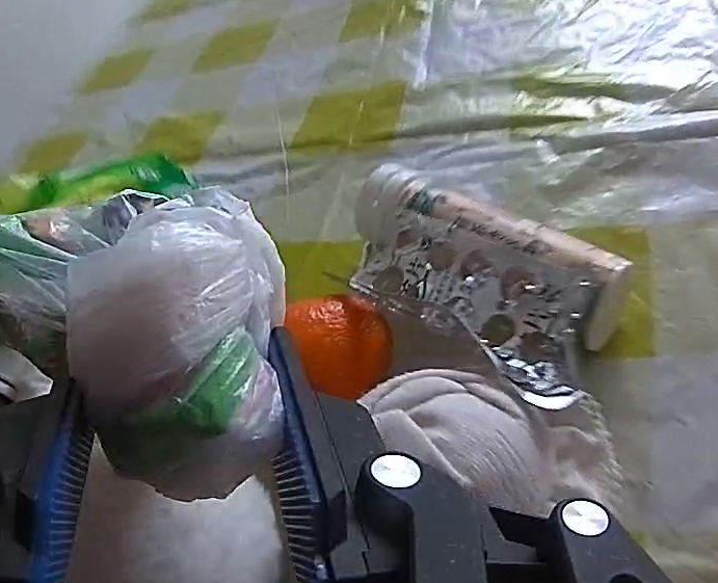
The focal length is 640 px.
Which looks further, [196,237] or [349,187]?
[349,187]

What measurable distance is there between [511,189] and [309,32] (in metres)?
0.22

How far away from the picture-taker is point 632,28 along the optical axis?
296mm

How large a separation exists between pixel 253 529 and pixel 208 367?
7.5 cm

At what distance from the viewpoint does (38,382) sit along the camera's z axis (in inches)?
8.25

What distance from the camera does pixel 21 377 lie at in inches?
8.25

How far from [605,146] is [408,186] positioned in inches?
3.68

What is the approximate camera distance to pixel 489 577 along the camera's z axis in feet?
0.25

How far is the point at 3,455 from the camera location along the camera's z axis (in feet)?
0.26

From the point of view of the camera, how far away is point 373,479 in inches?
3.27

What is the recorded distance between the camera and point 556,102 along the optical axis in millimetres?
280

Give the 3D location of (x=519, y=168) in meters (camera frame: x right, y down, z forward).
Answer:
(0.069, -0.049, 0.261)

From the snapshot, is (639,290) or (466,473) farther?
(639,290)

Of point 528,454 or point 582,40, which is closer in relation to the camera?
point 528,454

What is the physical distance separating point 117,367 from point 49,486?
0.075ft

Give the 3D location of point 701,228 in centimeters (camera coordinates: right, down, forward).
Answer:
(13.0, -1.7, 21.3)

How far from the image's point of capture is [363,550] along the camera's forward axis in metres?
0.08
